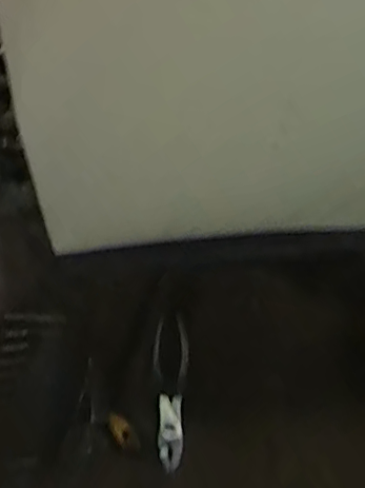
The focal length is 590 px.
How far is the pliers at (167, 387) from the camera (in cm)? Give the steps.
Opposite edges: (170, 315), (170, 473)
Real span parallel to the image plane ~ 20.6 cm
Apparent span = 473 - 315 = 158 px
Depth = focal length * real span / apparent span = 590 * 20.6 / 158 = 76.9 cm
